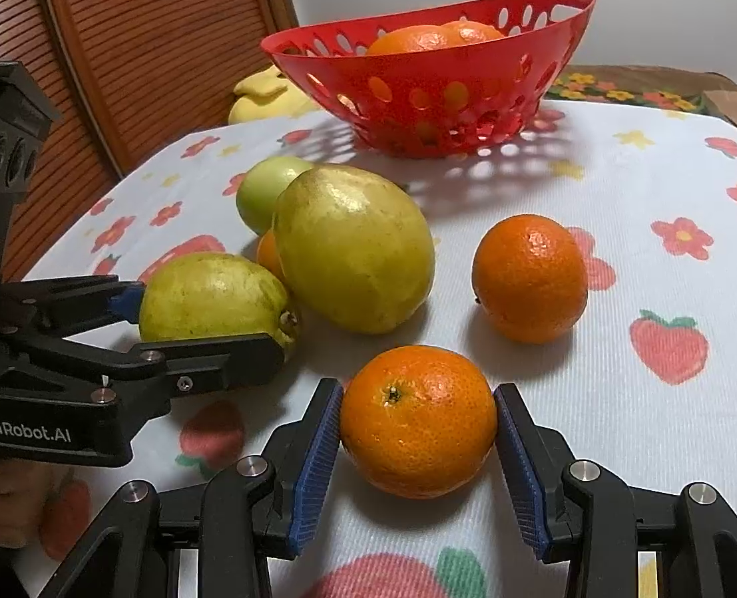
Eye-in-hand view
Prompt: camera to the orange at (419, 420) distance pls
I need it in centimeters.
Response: Maybe 9.9 centimeters.

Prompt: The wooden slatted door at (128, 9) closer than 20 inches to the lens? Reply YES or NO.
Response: NO

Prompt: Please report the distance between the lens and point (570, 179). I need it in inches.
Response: Looks like 8.6 inches.

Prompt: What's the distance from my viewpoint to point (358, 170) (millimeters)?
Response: 151 millimeters from the camera.

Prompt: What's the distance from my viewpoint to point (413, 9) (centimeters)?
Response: Close to 172.1 centimeters.

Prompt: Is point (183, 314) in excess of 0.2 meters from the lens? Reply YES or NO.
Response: NO

